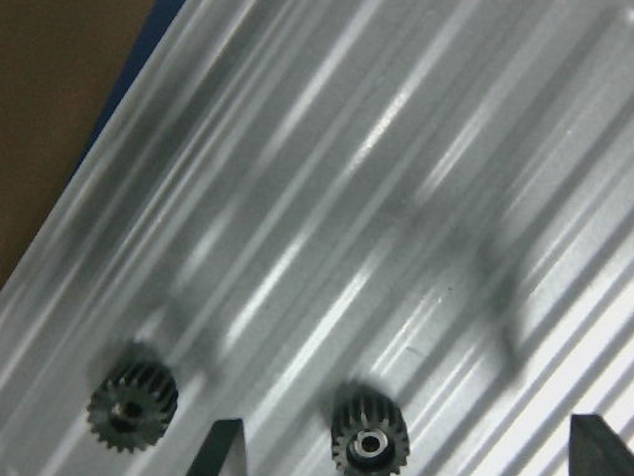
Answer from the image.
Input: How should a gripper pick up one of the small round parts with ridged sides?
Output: Grip it gently by opposite sides
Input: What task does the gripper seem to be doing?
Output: It seems to be getting ready to pick up a small part.
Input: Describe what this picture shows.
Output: Two small dark toothed parts sit on a ridged, silvery metallic surface, with dark gripper tips at the bottom edge and a brown area in the upper left corner.
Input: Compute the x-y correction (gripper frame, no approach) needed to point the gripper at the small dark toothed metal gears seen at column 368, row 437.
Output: left 1.0 cm and down 0.2 cm
